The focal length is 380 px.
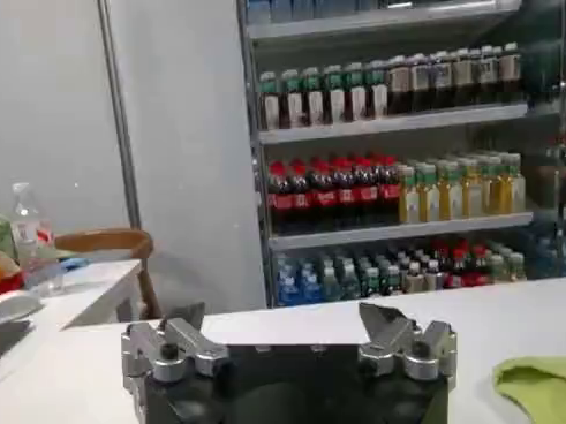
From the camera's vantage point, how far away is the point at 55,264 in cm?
74.8

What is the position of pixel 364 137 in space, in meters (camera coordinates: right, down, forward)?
(0.340, -0.311, 1.619)

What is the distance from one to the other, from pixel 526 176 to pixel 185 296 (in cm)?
156.2

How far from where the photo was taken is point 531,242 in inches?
54.38

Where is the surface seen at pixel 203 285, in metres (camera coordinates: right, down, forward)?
(-0.408, 0.373, 1.921)

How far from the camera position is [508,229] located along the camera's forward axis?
1489 mm

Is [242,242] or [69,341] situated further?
[242,242]

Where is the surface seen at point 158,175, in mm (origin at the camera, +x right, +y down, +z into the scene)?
(-608, -177, 1824)

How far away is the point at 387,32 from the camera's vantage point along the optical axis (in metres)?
1.37

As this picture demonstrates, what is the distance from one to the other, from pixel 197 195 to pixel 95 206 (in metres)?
0.52

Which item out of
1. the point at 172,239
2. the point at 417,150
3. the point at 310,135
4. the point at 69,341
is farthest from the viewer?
the point at 172,239

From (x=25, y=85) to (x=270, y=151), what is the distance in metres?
1.23

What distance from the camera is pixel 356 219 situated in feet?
4.40

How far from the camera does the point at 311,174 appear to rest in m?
1.32

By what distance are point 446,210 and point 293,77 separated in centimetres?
69.1

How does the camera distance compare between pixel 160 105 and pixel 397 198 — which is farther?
pixel 160 105

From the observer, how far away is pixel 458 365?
40.0cm

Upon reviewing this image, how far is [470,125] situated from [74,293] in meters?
1.58

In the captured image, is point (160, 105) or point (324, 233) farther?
point (160, 105)

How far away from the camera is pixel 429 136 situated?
1.65 metres

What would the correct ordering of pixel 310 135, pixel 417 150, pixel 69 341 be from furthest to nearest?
1. pixel 417 150
2. pixel 310 135
3. pixel 69 341

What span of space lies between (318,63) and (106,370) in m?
1.41

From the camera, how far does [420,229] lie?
1301 millimetres
